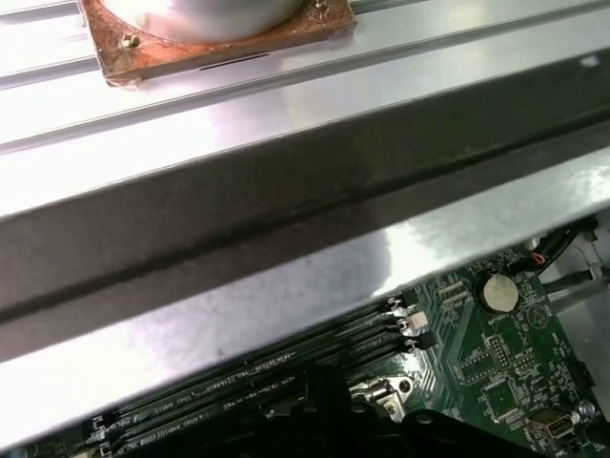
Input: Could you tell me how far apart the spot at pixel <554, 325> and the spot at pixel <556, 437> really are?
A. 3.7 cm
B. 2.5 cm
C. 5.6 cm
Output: C
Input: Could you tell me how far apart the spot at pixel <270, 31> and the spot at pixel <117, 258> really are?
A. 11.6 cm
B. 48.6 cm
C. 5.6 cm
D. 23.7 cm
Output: D
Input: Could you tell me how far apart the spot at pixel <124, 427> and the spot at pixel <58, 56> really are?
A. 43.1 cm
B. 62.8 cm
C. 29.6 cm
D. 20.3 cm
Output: D
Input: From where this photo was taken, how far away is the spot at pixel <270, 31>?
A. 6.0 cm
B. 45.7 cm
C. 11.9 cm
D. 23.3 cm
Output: D
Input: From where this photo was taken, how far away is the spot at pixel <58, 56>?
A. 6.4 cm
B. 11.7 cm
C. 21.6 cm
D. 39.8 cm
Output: C
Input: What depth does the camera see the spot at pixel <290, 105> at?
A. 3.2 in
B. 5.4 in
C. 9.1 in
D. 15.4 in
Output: C
